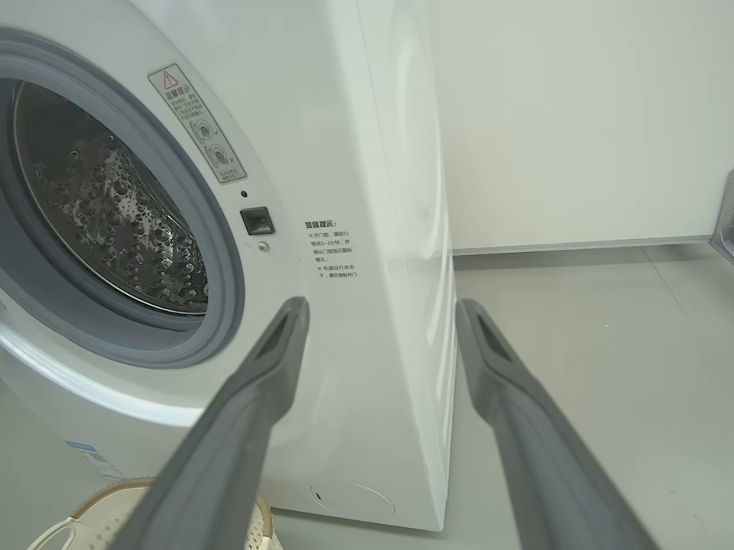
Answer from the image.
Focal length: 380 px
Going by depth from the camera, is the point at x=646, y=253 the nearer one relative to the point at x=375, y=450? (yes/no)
No
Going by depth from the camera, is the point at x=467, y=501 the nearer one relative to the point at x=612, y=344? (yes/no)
Yes
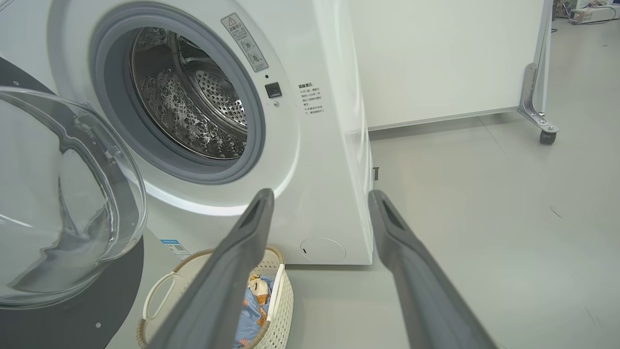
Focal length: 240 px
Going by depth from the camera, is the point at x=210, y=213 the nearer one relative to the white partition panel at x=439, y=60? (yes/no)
Yes
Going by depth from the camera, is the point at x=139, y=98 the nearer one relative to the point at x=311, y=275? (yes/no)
Yes
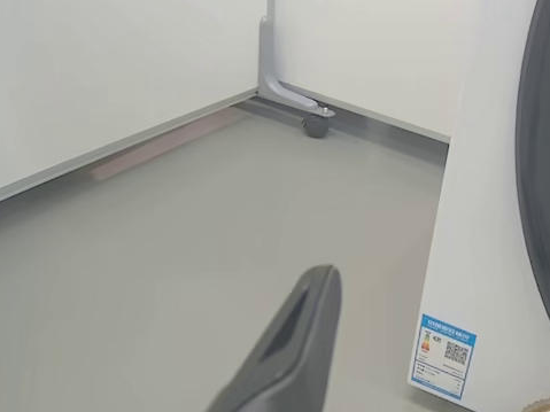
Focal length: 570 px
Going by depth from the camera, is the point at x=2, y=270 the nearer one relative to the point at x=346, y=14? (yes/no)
Yes
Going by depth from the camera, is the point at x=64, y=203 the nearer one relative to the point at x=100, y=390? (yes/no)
No
